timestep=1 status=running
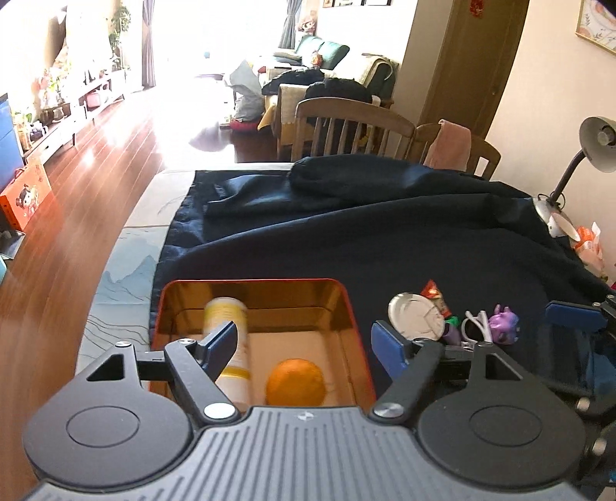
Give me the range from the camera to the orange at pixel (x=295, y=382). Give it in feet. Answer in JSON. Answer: {"estimate_ft": 0.7}
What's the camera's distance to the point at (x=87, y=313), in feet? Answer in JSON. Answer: {"estimate_ft": 3.4}
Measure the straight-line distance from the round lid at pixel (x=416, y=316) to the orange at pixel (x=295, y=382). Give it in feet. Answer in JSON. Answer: {"estimate_ft": 0.6}
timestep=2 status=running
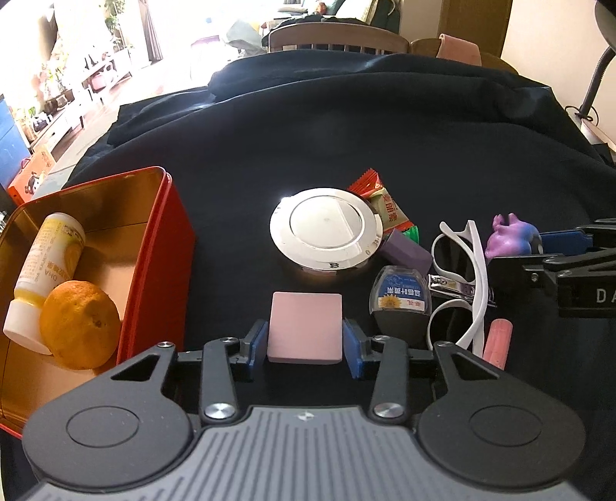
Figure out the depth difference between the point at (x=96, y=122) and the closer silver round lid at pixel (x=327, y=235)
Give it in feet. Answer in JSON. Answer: {"estimate_ft": 0.6}
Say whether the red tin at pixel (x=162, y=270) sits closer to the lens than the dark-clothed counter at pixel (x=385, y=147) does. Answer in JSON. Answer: {"estimate": true}
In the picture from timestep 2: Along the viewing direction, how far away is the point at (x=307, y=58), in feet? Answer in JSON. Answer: {"estimate_ft": 1.2}
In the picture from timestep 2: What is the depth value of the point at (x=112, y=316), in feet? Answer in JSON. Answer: {"estimate_ft": 0.4}
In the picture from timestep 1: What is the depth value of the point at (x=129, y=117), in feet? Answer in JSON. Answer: {"estimate_ft": 8.7}
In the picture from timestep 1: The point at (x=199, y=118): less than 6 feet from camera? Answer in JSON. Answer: {"estimate": false}
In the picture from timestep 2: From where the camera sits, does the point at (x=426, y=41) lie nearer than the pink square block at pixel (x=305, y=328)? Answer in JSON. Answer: {"estimate": false}
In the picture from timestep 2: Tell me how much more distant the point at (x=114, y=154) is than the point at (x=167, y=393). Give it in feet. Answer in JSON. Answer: {"estimate_ft": 0.6}
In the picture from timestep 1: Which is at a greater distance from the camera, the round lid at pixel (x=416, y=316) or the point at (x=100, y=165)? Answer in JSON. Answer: {"estimate": "point at (x=100, y=165)"}
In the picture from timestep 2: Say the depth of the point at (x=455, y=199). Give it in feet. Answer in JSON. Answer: {"estimate_ft": 0.8}
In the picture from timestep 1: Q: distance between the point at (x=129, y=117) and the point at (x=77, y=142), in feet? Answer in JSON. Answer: {"estimate_ft": 2.4}
